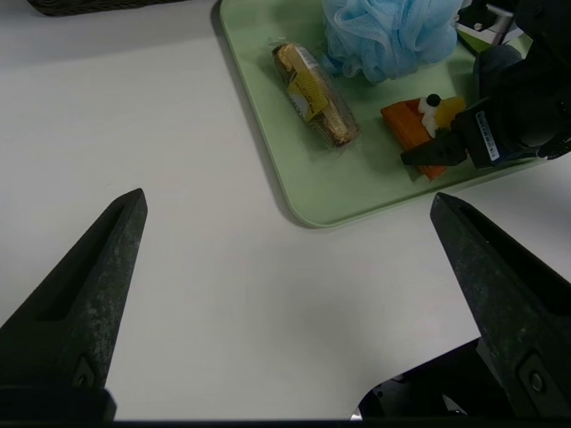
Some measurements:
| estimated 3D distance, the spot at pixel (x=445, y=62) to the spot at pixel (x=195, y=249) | 14.3in |
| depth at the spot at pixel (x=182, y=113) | 14.0in |
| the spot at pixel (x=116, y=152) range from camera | 12.9in |
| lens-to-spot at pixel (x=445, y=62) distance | 18.1in |
